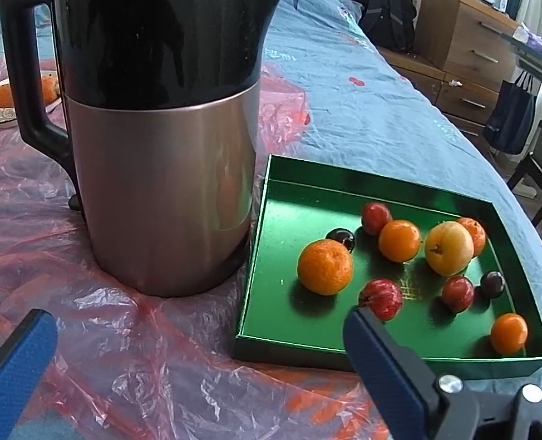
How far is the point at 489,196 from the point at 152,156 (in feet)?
1.579

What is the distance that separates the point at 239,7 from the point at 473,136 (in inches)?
75.74

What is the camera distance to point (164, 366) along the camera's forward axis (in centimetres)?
19.8

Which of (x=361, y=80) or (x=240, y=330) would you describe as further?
(x=361, y=80)

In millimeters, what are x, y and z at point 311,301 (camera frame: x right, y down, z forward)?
(35, 66, 274)

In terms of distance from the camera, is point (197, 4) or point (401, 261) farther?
point (401, 261)

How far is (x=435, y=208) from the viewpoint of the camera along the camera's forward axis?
15.37 inches

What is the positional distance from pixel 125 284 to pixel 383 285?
0.204m

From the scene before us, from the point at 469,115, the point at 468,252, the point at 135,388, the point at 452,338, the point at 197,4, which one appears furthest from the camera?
the point at 469,115

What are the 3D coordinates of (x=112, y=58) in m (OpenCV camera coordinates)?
(-0.074, -0.080, 0.141)

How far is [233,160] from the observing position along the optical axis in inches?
8.35

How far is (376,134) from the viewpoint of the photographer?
51.4 centimetres

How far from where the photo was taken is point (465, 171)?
1.592 ft

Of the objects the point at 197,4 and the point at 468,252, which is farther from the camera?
the point at 468,252

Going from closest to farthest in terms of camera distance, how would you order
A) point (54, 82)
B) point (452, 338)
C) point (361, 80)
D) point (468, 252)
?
point (452, 338) → point (468, 252) → point (54, 82) → point (361, 80)

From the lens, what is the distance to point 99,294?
228 millimetres

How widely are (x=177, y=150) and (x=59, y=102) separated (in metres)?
0.401

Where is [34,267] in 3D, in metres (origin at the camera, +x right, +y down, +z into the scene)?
(-0.195, 0.042, 0.234)

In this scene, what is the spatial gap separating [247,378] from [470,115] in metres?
1.874

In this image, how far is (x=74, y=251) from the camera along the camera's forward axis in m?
0.261

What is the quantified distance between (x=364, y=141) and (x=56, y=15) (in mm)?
428

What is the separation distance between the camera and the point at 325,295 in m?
0.279

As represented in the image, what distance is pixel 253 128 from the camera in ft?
0.724
